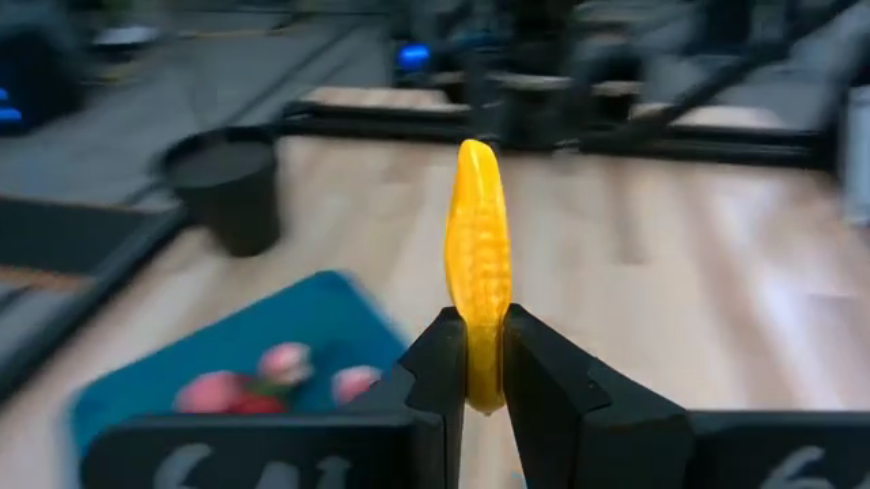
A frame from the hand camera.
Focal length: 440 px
What distance is the small yellow toy corn cob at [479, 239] from the robot's fingertips?
A) 23 mm
B) 41 mm
A)
